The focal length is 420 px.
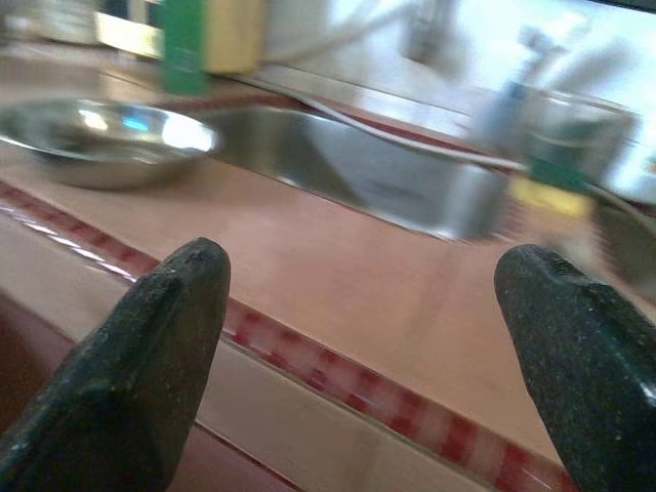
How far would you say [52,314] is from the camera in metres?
0.250

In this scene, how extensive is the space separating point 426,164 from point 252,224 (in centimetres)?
38.9

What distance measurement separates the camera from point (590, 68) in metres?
0.537

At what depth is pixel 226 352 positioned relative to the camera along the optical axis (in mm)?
179

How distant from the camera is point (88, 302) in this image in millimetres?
221

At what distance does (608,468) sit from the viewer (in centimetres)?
6.3

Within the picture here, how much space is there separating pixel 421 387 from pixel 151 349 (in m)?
0.130

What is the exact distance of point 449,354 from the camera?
186 mm

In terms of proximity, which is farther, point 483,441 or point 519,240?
point 519,240

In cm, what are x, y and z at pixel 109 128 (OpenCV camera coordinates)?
(-18.4, -9.4, 34.6)

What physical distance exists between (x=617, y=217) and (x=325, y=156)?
40.3 centimetres

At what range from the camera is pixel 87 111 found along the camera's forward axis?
0.334 meters

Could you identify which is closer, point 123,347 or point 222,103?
point 123,347

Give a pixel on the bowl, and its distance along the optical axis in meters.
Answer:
(104, 138), 0.344 meters

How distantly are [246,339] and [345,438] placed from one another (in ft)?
0.186

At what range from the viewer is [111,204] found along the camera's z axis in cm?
25.1

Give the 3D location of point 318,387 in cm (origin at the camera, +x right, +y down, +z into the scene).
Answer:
(-0.4, 5.9, 16.4)

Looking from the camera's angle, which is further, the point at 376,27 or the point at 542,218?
the point at 376,27
